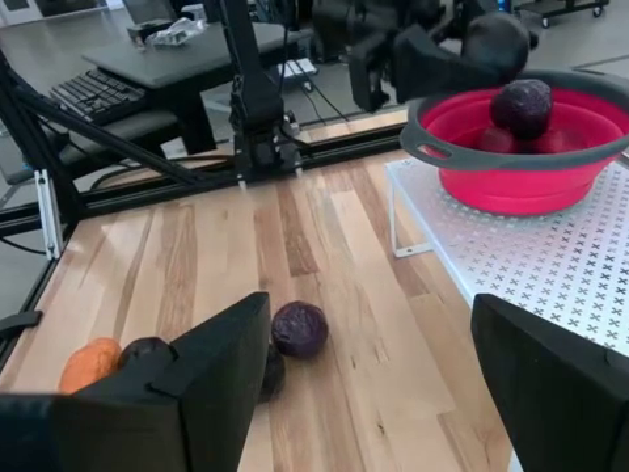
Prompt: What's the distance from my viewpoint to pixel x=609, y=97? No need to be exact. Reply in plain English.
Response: 384 millimeters or so.

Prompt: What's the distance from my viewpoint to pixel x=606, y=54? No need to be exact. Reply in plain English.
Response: 3297 millimeters or so.

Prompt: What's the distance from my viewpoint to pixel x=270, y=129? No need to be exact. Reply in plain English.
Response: 759 millimeters or so.

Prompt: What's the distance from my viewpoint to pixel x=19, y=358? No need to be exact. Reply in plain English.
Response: 544 millimeters or so.

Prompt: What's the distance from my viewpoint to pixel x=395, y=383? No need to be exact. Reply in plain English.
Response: 424 millimeters or so.

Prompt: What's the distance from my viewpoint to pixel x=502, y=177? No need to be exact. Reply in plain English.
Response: 335 millimeters or so.

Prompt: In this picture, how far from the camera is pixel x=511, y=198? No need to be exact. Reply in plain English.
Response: It's roughly 357 millimeters from the lens.

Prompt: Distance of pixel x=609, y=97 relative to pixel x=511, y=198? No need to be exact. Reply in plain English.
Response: I get 148 millimeters.

